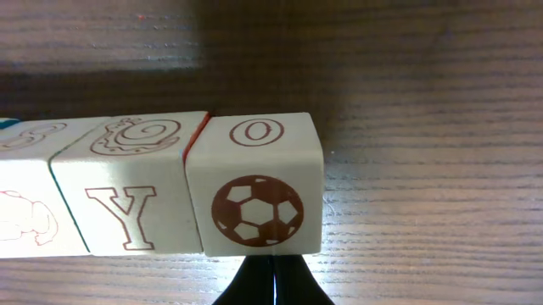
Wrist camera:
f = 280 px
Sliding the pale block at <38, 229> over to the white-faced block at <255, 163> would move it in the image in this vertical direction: up.
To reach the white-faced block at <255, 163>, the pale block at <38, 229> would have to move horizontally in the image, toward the right.
